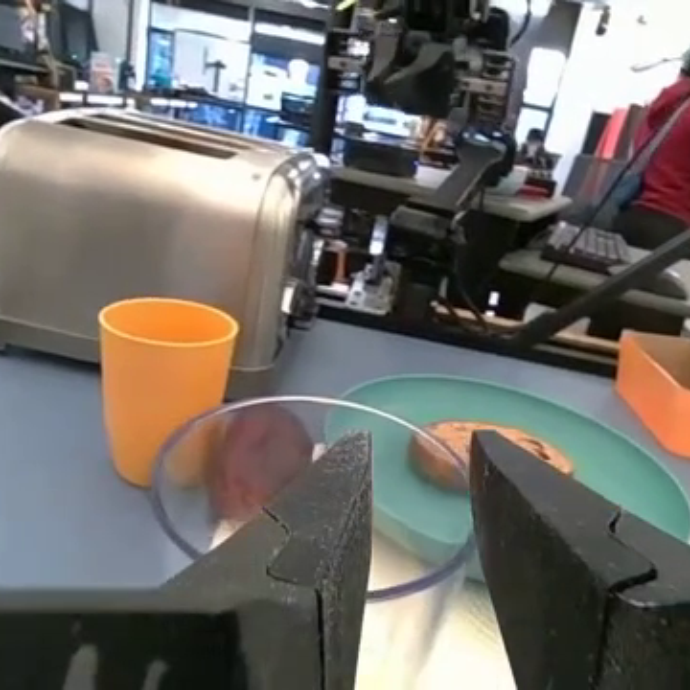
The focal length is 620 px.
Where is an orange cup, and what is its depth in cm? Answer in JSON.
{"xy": [188, 376], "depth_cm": 35.7}
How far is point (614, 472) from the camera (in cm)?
48.4
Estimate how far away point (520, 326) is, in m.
0.788
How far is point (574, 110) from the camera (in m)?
4.356
